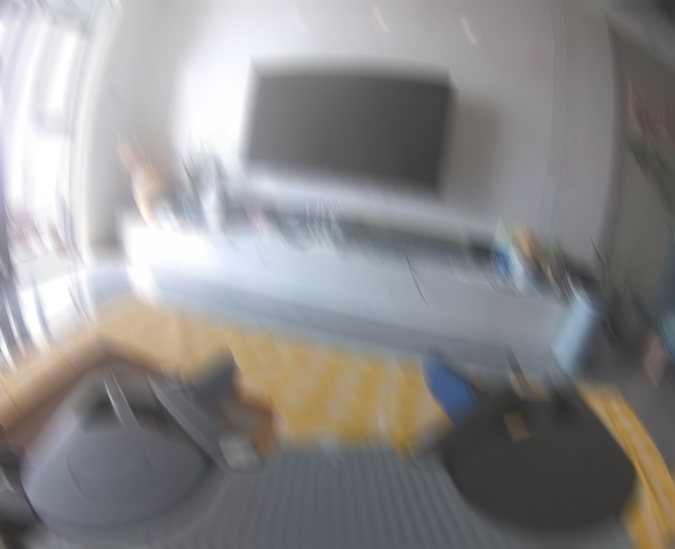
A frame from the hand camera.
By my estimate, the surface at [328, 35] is 1.49 metres from the camera.
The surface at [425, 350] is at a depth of 1.37 metres.
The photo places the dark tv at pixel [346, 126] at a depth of 1.56 metres.
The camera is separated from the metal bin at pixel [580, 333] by 1.21 metres.
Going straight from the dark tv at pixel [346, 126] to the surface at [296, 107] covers 0.32 metres.
